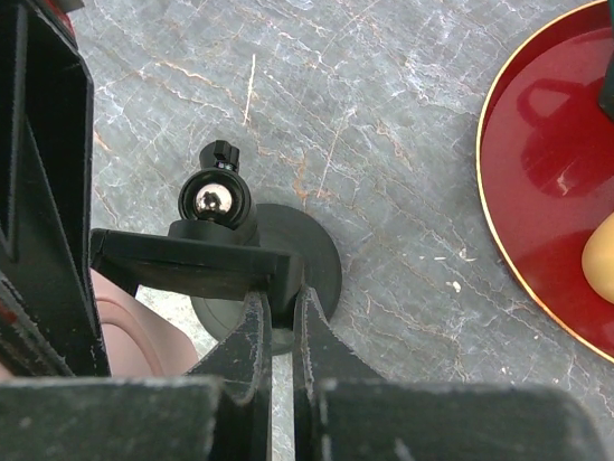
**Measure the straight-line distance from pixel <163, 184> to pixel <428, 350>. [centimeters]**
24.1

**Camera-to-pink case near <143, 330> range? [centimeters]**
14.5

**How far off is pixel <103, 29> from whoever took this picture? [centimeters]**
39.9

